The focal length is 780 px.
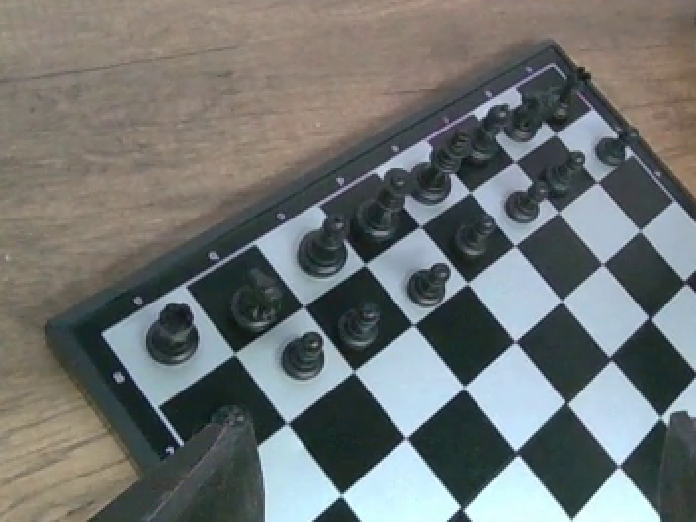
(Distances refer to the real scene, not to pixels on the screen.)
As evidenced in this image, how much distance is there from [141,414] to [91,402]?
2.3cm

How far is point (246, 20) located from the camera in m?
0.38

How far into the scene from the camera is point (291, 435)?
0.946ft

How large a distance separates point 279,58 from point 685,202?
0.22m

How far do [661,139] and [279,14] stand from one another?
218 millimetres

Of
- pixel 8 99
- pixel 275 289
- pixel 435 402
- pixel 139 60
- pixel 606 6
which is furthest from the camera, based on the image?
pixel 606 6

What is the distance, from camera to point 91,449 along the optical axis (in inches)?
11.34

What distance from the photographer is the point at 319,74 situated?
37.4cm

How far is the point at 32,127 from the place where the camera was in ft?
1.08

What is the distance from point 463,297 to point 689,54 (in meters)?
0.25

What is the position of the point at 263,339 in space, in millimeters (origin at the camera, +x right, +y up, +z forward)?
(-30, -28, 299)

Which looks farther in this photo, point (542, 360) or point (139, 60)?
point (139, 60)

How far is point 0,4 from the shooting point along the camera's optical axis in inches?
13.71

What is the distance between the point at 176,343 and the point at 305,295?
2.15 inches

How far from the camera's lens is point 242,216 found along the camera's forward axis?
31.8cm

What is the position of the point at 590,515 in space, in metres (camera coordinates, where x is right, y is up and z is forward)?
(0.094, -0.099, 0.301)

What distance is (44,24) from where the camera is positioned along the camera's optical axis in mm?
349

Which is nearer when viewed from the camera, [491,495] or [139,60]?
[491,495]

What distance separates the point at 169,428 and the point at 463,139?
155 mm

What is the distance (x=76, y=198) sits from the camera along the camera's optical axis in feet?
1.05

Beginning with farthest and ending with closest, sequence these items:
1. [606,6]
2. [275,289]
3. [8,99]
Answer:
[606,6] > [8,99] > [275,289]

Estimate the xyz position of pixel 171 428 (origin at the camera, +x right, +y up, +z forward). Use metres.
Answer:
(-0.059, -0.056, 0.281)

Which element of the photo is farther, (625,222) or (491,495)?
(625,222)
